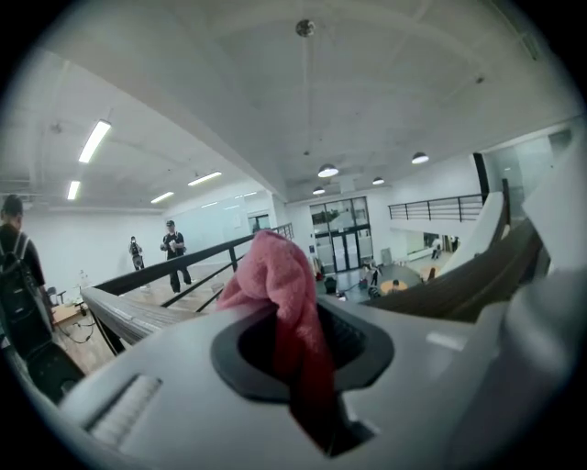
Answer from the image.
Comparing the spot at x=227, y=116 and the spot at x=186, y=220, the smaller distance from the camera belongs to the spot at x=227, y=116.
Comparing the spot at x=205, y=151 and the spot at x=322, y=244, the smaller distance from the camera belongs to the spot at x=205, y=151.
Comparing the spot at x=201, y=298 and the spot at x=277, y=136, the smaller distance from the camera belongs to the spot at x=201, y=298.
